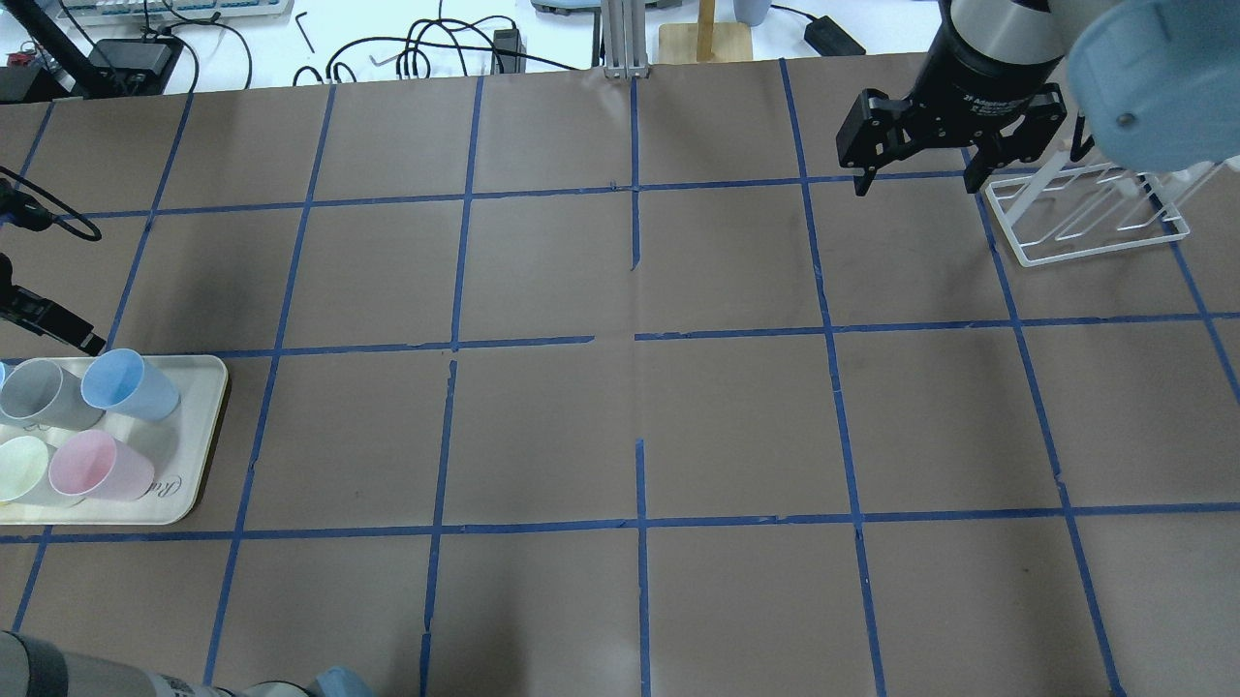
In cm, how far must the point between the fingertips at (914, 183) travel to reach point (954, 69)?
16.1
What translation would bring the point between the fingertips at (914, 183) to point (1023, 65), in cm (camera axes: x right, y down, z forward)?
-0.9, -2.8, -17.1
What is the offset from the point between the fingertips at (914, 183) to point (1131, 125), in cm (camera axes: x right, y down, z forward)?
-4.2, 5.0, -30.1
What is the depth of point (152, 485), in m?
0.833
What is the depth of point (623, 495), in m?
0.799
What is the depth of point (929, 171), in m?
0.967
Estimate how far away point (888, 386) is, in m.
0.837
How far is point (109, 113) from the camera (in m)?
1.102
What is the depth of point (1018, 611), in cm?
72.7
